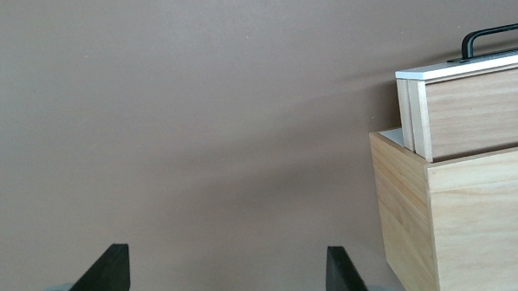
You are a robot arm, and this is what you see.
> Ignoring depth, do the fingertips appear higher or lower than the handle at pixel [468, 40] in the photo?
lower
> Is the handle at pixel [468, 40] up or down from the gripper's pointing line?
up
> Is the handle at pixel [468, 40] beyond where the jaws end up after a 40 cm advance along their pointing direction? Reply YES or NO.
NO
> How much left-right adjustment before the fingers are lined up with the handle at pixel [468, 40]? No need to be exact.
right by 0.28 m
